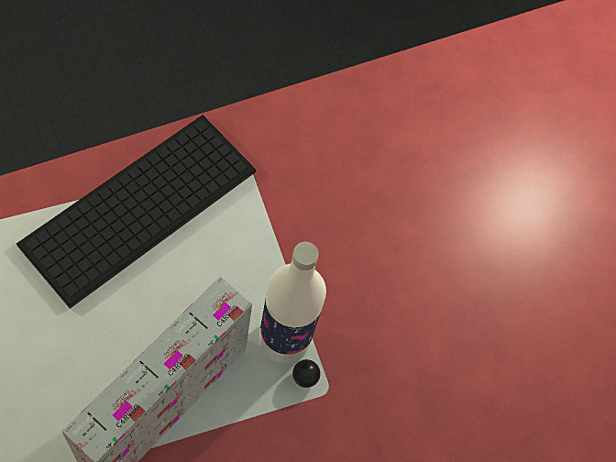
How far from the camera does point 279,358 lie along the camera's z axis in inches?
54.30

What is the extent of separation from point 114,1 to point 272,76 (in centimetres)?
48.5

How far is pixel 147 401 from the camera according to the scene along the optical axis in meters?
1.163

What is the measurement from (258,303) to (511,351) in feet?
1.254

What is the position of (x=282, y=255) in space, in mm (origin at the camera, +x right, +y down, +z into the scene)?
(-38, 37, 1468)

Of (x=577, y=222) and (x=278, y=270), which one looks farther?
(x=577, y=222)

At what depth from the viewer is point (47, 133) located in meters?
2.406

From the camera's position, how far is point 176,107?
247.8 cm

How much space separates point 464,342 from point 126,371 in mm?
523

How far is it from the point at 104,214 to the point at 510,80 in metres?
0.721

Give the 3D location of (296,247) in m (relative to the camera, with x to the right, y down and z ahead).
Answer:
(-0.014, 0.020, 1.142)

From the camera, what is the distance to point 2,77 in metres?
2.464

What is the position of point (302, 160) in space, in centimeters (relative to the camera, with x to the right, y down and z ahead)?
(-0.8, -11.2, 154.4)

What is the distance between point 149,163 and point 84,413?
1.560 ft

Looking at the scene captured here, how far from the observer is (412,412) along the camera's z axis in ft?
4.535

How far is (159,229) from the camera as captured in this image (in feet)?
4.744

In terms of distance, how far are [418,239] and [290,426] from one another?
1.178 feet

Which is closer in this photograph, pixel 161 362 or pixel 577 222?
pixel 161 362

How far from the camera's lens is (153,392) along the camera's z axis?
1.168 metres

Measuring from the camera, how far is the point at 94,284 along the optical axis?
1400mm
